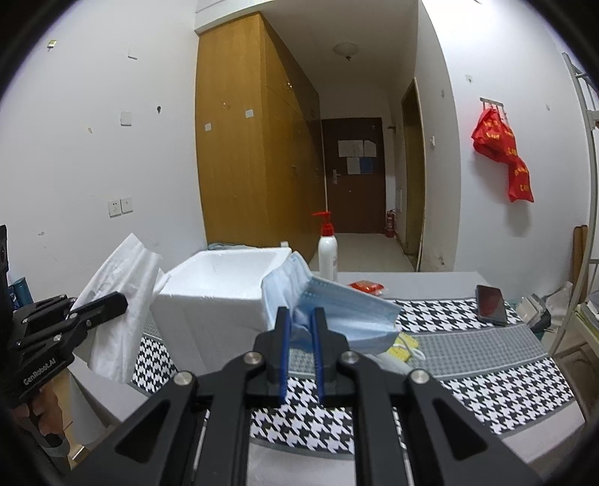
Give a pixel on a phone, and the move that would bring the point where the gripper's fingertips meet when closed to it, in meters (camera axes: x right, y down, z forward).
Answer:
[491,299], offset (0.454, 0.071, 0.265)

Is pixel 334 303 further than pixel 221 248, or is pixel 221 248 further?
pixel 221 248

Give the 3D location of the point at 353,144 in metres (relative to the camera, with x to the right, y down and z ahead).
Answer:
(0.923, -1.888, 3.531)

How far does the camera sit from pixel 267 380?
70 millimetres

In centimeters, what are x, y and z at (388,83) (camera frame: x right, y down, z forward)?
(143.1, -275.2, 273.3)

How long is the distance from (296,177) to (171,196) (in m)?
1.27

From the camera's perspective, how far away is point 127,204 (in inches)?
40.22

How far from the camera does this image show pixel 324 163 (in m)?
3.78

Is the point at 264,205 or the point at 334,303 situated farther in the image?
the point at 264,205

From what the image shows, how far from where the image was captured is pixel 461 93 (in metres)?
0.88

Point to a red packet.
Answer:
[369, 287]

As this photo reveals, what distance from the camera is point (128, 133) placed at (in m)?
0.92

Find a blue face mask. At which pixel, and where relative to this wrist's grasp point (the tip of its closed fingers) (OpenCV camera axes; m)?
(337,318), offset (0.021, 0.002, 0.003)

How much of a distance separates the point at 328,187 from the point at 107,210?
138.22 inches

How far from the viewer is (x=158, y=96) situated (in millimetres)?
1055

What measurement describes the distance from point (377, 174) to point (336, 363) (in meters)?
4.02

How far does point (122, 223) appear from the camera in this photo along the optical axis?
3.270 feet

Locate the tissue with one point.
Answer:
[133, 274]

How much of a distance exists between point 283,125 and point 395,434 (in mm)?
2096

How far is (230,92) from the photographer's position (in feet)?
4.40

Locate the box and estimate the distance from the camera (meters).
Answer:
(221, 292), 0.243 meters

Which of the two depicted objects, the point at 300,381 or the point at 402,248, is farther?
the point at 402,248

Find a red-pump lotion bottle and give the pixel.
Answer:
[328, 251]
